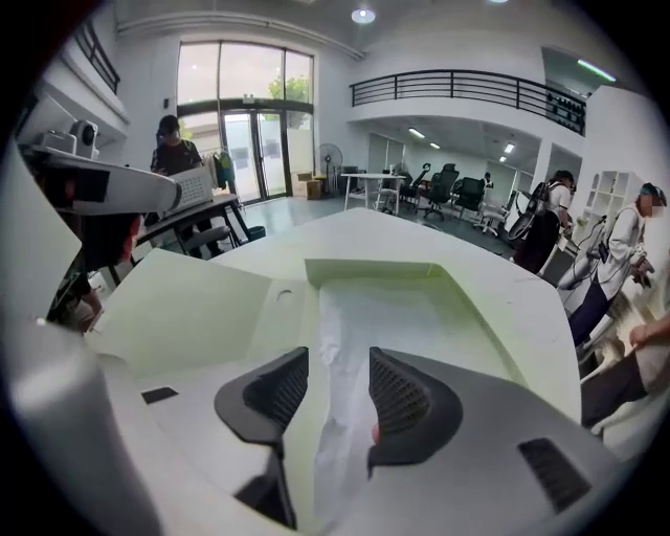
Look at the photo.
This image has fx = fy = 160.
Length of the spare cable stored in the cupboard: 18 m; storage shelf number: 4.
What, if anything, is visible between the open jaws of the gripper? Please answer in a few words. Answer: White, crumpled, paper-like material
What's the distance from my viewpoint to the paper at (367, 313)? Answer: about 20 cm
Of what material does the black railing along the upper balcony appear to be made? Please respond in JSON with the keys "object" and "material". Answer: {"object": "balcony railing", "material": "metal"}
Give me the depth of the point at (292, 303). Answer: about 22 cm
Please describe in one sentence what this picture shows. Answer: The picture shows a fisheye view of a gripper with black jaws above an open, pale green box on a white table, in a bright, high-ceilinged room with several people, office chairs and tall glass doors.
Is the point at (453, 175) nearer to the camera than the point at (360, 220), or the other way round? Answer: the point at (360, 220)
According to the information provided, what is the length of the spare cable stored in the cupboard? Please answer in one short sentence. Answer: The spare cable is 18 m long.
